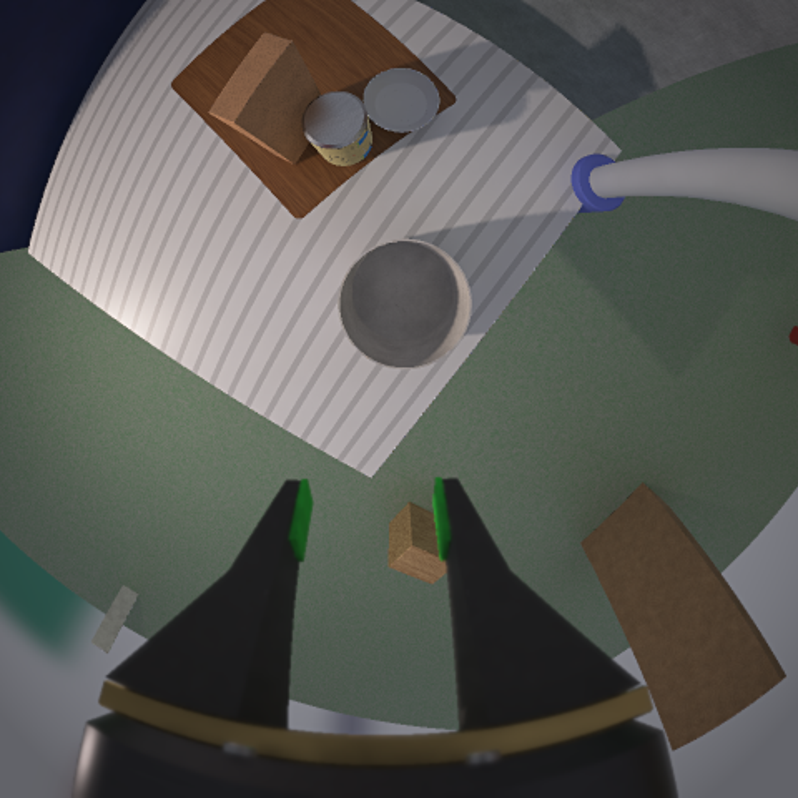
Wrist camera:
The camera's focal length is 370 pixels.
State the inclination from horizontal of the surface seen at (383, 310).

0°.

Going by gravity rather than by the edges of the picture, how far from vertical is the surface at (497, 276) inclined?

90°.

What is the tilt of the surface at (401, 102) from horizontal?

0°.

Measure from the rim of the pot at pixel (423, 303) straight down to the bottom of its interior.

117 mm.

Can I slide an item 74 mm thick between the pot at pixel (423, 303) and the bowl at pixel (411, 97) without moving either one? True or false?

True.

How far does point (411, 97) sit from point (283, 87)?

215 mm.

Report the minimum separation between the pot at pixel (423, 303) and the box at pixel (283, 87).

167 mm.

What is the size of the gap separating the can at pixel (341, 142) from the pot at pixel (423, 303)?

120 mm.

